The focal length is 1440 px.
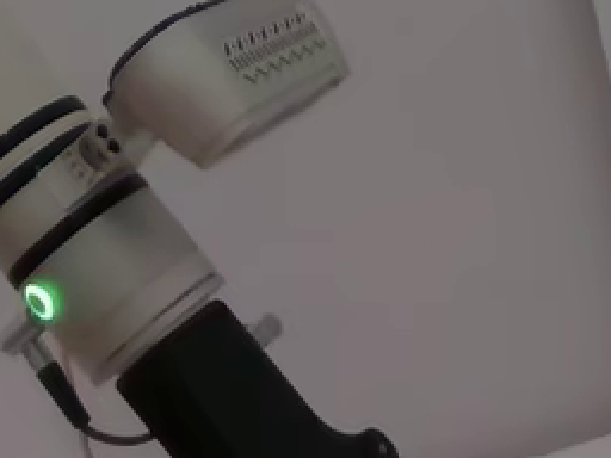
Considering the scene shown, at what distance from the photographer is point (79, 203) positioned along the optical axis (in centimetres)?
48.0

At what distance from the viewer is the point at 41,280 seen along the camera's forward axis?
48.2cm

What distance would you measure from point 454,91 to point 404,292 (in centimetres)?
13.5

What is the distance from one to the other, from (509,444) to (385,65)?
0.269 meters

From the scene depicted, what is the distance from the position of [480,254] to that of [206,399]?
502 millimetres

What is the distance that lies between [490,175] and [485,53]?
81 millimetres

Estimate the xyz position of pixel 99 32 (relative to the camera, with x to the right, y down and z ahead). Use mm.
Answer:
(-123, -118, 861)

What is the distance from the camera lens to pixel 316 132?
915 millimetres

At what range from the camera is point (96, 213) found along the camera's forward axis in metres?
0.481

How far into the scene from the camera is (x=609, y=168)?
98.3 centimetres

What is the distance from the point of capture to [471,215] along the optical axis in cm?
95.5

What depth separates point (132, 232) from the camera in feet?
1.590

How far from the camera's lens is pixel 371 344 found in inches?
37.09

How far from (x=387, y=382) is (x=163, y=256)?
0.480 meters

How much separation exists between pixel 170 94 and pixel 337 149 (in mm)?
449

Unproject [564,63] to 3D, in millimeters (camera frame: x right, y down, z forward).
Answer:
(175, -112, 964)

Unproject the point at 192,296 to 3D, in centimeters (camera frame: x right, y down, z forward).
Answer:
(-3.8, 2.3, 48.6)

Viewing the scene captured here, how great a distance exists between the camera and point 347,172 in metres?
0.925
